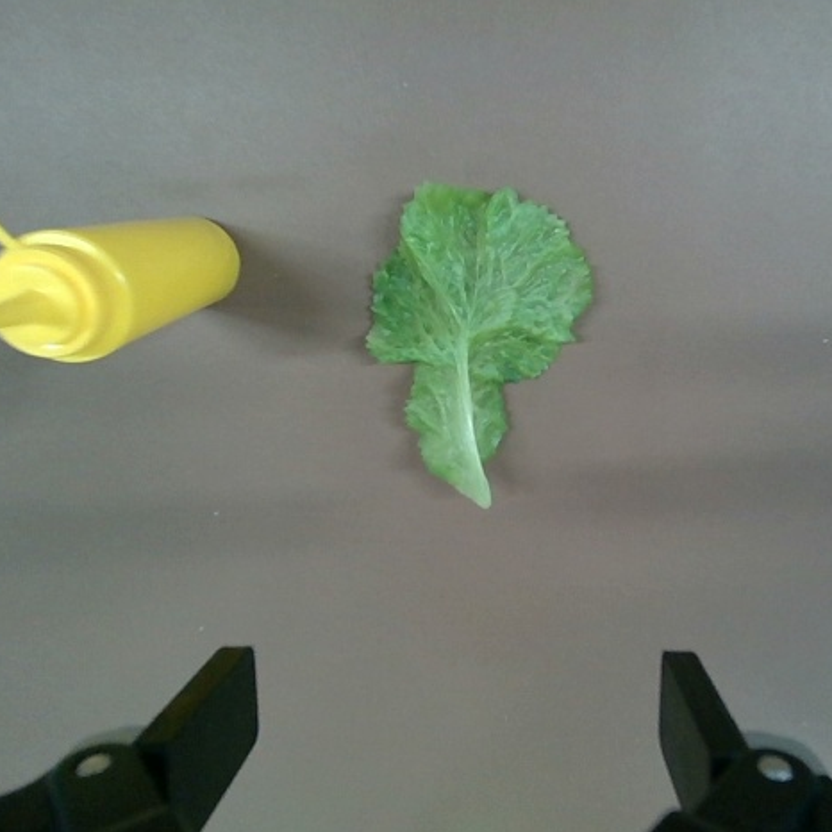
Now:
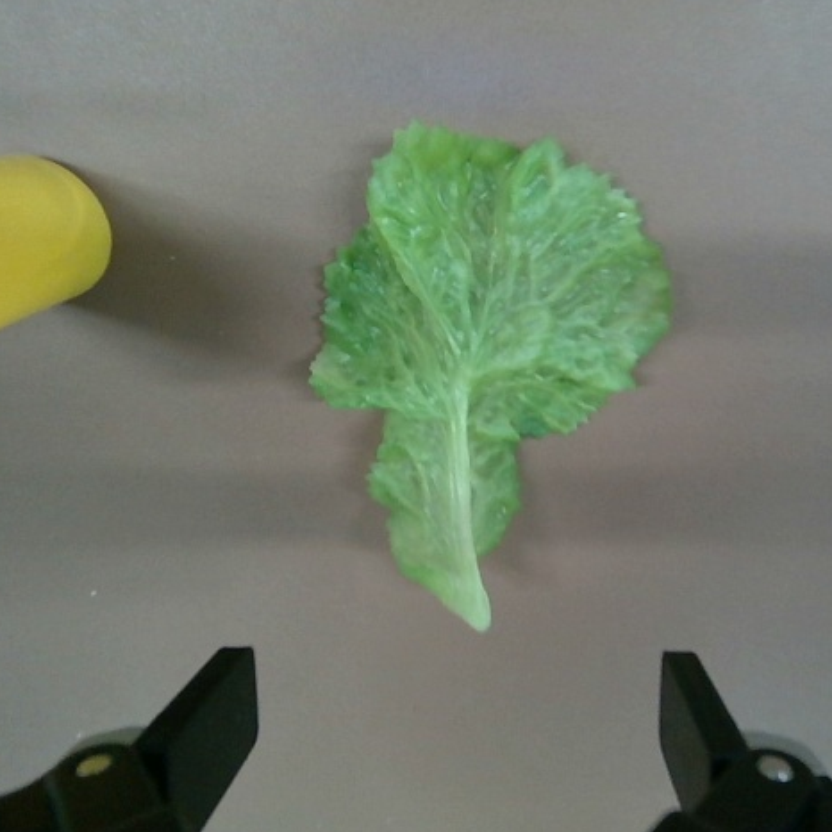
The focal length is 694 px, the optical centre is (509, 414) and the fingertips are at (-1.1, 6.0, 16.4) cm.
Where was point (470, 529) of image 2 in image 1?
[474, 436]
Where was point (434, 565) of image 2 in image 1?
[451, 463]
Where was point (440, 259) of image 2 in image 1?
[445, 262]
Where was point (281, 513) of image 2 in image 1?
[346, 445]
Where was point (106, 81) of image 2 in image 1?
[240, 170]
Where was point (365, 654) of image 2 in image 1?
[405, 550]
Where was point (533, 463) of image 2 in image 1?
[514, 400]
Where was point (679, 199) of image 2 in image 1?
[592, 218]
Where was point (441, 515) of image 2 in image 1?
[455, 428]
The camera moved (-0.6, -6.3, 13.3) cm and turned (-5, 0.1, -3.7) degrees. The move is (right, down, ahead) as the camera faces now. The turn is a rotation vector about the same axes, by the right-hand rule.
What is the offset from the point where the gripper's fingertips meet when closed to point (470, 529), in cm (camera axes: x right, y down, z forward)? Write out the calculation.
Match in image 1: (474, 436)
Lens distortion: small
Corrected for the turn = (474, 436) rotated by (5, -0.1, 3.7) degrees = (473, 373)
Disparity in y = 373 − 529 = -156 px
Pixels from centre = 373 − 414 = -41 px
Depth = (focal length × move down − pixels from centre × move ahead) / disparity = (694 × (-6.3) − (-41) × 13.3) / (-156) = (-4372.2 − (-545.3)) / (-156) = -3826.9 / (-156) = 24.5 cm
Right of the camera = (x − centre x) × depth / focal length = (470 − 509) × 24.5 / 694 = -1.4 cm
Down from the camera = (y − centre y) × depth / focal length = (529 − 414) × 24.5 / 694 = 4.1 cm
Offset = (right, down, depth) − fingertips = (-1.4, 4.1, 24.5) − (-1.1, 6.0, 16.4) = (-0.3, -1.9, 8.1) cm
If I closed now, would that point be between the fingertips? no
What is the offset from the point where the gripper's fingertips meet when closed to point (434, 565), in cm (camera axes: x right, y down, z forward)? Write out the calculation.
Match in image 1: (451, 463)
Lens distortion: small
Corrected for the turn = (451, 463) rotated by (5, -0.1, 3.7) degrees = (449, 399)
Disparity in y = 399 − 565 = -166 px
Pixels from centre = 399 − 414 = -15 px
Depth = (focal length × move down − pixels from centre × move ahead) / disparity = (694 × (-6.3) − (-15) × 13.3) / (-166) = (-4372.2 − (-199.5)) / (-166) = -4172.7 / (-166) = 25.1 cm
Right of the camera = (x − centre x) × depth / focal length = (434 − 509) × 25.1 / 694 = -2.7 cm
Down from the camera = (y − centre y) × depth / focal length = (565 − 414) × 25.1 / 694 = 5.5 cm
Offset = (right, down, depth) − fingertips = (-2.7, 5.5, 25.1) − (-1.1, 6.0, 16.4) = (-1.6, -0.5, 8.7) cm
If I closed now, would that point be between the fingertips? no
